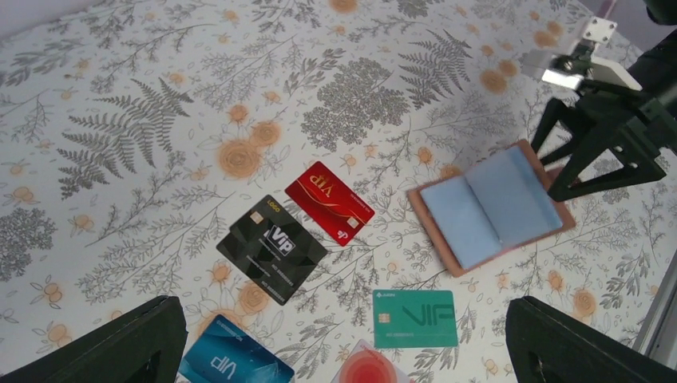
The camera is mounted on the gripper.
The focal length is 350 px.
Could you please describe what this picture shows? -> Several colourful cards and an open, brown-edged object with a pale blue inside lie on a floral-patterned surface, with black robotic gripper parts at the edges.
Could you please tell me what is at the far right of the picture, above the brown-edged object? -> It is a black robotic gripper.
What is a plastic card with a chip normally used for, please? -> Making payments
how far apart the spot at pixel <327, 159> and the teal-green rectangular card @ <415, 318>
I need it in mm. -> From the spot at pixel <327, 159> to the teal-green rectangular card @ <415, 318> it is 189 mm.
